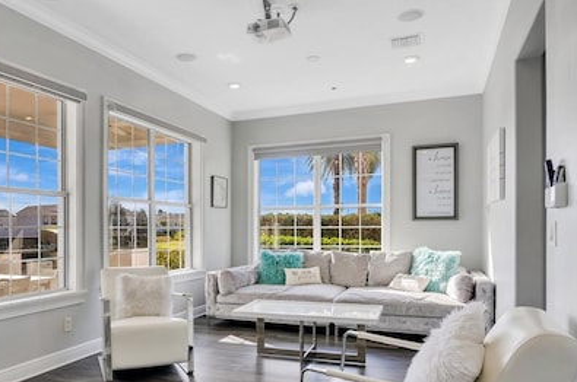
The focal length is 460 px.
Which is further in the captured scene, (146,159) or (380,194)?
(380,194)

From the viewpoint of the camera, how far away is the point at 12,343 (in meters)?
3.07

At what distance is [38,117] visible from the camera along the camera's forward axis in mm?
3613

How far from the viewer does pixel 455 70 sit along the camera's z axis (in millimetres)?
5247

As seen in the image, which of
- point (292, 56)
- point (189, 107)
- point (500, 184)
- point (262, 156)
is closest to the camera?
point (500, 184)

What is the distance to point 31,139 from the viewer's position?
354cm

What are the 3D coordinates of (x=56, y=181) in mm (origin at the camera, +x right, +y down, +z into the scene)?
(-1968, -80, 3722)

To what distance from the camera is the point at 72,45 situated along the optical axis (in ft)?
12.6

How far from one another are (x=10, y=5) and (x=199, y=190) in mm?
3036

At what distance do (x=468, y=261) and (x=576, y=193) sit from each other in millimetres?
4088

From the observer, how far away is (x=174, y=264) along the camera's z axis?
5390 mm

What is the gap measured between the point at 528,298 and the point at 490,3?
2.17m

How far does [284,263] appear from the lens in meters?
5.80

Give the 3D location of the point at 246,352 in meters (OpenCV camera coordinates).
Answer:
(-0.39, 1.49, 4.08)

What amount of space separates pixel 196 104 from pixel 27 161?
8.74ft

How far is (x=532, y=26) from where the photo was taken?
271 centimetres

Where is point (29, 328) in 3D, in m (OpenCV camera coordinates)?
(-1.97, 1.05, 3.22)

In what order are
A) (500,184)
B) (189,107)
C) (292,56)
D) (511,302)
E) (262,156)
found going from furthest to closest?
(262,156), (189,107), (292,56), (500,184), (511,302)

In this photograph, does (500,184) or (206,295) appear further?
(206,295)

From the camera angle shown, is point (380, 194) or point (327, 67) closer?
point (327, 67)

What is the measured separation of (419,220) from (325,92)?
6.49ft

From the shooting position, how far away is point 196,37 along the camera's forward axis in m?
4.13

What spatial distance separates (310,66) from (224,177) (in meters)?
2.19
